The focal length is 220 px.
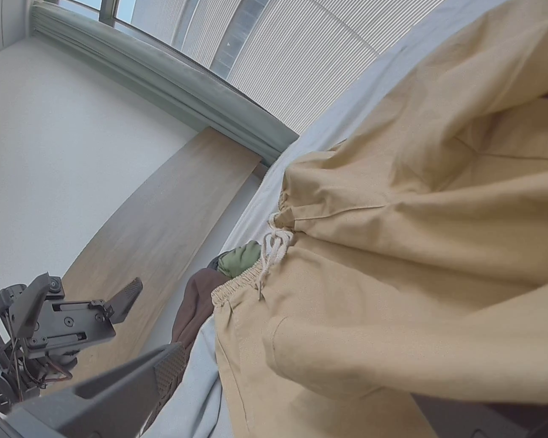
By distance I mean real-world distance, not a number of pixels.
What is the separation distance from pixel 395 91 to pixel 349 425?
0.27 meters

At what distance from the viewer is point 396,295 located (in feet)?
0.34

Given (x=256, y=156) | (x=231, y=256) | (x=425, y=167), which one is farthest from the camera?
(x=256, y=156)

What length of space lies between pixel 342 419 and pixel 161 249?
2.990 ft

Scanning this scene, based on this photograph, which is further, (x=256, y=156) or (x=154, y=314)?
(x=256, y=156)

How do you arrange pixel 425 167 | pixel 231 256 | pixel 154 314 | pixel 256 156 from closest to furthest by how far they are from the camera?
pixel 425 167
pixel 231 256
pixel 154 314
pixel 256 156

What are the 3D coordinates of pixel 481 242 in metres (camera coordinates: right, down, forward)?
(0.082, 0.008, 0.065)

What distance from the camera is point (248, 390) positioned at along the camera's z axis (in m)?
0.16

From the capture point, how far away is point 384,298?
0.11 m

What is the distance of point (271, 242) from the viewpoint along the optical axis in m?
0.31

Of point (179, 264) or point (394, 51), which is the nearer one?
point (394, 51)

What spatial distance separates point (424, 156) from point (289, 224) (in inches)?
7.83

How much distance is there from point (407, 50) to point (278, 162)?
0.77 m

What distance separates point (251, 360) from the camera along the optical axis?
18.8cm

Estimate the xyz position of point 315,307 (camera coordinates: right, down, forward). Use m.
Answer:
(0.033, 0.072, 0.169)

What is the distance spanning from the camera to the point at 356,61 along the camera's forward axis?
2.700 feet

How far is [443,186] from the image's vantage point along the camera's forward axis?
0.276 ft

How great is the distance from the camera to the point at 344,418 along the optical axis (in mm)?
83

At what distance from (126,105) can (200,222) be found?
3.134 ft

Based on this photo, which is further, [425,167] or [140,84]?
[140,84]

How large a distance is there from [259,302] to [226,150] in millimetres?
1154

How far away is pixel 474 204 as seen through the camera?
0.07m

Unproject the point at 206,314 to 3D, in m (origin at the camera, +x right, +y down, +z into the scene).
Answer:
(-0.106, 0.145, 0.311)
